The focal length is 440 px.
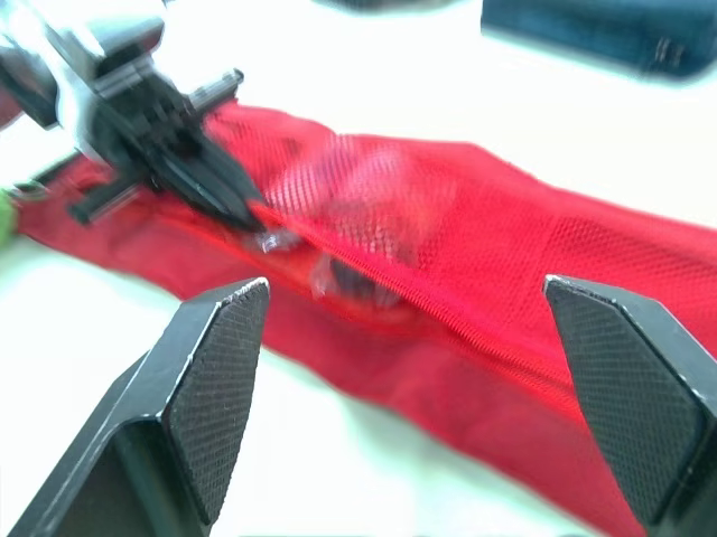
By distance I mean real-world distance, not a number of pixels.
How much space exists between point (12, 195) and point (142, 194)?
0.109 m

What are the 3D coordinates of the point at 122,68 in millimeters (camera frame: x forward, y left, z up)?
(207, 114, 94)

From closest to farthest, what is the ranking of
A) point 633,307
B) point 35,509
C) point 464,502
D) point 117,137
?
point 35,509, point 633,307, point 464,502, point 117,137

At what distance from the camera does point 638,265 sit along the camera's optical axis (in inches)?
7.85

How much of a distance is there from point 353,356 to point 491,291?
0.071 meters

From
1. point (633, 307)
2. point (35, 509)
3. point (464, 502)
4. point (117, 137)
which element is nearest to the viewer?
point (35, 509)

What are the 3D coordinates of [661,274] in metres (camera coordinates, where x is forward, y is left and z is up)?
(0.195, -0.135, -0.004)

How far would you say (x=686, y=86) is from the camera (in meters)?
0.382

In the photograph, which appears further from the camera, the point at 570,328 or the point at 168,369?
the point at 570,328

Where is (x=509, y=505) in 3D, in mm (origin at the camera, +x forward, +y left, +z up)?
(162, -55, -90)

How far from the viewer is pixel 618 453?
7.5 centimetres

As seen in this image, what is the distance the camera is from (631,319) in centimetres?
7.2

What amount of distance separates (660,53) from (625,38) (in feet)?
0.101

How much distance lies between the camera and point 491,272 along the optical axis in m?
0.209

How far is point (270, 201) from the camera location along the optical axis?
0.234m

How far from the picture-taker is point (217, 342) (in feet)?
0.237

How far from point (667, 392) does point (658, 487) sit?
0.62 inches

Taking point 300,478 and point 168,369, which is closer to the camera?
point 168,369

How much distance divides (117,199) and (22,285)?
8.4cm

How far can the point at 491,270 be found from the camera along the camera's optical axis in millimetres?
209

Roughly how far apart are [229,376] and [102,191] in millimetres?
210

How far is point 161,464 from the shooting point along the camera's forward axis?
60 mm

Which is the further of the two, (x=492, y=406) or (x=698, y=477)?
(x=492, y=406)
